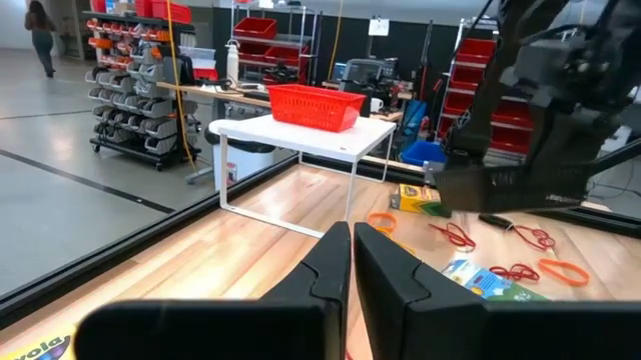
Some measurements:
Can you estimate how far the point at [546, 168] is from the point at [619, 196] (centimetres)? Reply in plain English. The actual distance between the point at [619, 196] and the point at [546, 168] is close to 406 cm.
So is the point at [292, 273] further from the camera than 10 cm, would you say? no
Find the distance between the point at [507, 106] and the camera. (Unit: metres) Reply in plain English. From where the picture was taken, the point at [507, 106] is about 3.41 m away.
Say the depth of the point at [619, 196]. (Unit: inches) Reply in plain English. From the viewpoint of this photo, the point at [619, 196] is 129 in away.
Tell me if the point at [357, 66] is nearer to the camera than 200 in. yes
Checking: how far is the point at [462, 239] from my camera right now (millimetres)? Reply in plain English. The distance between the lens and the point at [462, 239] is 526 mm.
